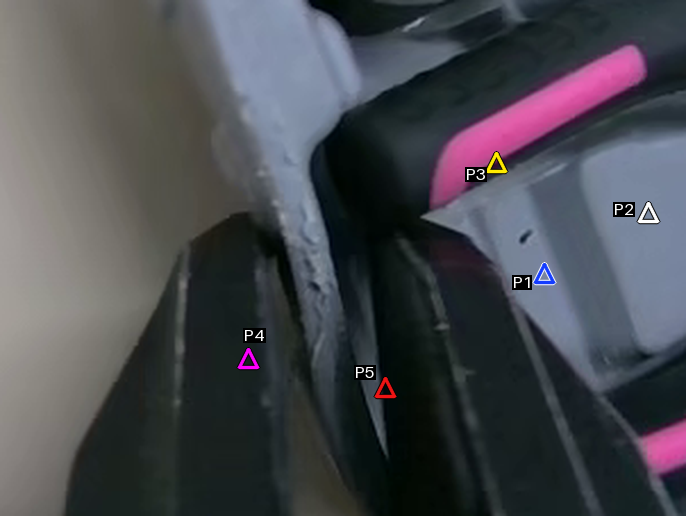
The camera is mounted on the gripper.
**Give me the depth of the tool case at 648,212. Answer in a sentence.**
The tool case at 648,212 lies at roughly 113 mm from the camera.

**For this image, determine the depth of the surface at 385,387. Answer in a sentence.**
The camera is separated from the surface at 385,387 by 84 mm.

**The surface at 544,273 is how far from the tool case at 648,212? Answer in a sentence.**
The distance separating the tool case at 648,212 and the surface at 544,273 is roughly 16 mm.

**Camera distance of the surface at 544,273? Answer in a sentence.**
The surface at 544,273 lies at roughly 111 mm from the camera.

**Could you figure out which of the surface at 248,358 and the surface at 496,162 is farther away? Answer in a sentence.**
Of the surface at 248,358 and the surface at 496,162, the one farther from the camera is the surface at 496,162.

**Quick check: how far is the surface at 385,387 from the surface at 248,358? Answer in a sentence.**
distance from the surface at 385,387 to the surface at 248,358 is roughly 19 mm

